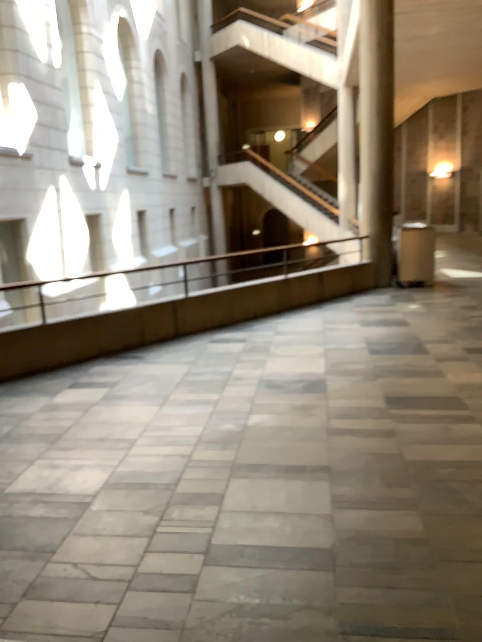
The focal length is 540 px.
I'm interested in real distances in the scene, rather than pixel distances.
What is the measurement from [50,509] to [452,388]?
10.6 feet

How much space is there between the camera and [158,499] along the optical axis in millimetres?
3047

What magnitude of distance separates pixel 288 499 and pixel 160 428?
1.34 metres

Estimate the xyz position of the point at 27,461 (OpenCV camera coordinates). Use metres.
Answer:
(-1.40, 0.97, 3.56)

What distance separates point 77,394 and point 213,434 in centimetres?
158

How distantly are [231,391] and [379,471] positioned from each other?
69.8 inches

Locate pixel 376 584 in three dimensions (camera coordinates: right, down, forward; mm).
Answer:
(581, 1151, 2297)

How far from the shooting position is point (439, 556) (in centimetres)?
244

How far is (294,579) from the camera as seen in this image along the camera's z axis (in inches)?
92.5

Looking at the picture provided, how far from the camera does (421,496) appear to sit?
2.92 meters

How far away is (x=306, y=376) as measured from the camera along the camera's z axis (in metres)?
4.98

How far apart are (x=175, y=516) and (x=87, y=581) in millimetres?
585

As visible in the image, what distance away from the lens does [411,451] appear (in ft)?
11.3

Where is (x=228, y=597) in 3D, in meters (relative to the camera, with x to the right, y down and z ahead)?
(-0.05, 1.19, 2.26)

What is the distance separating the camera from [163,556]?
2545 millimetres

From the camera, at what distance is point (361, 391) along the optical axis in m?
4.52

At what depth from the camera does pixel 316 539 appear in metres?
2.62
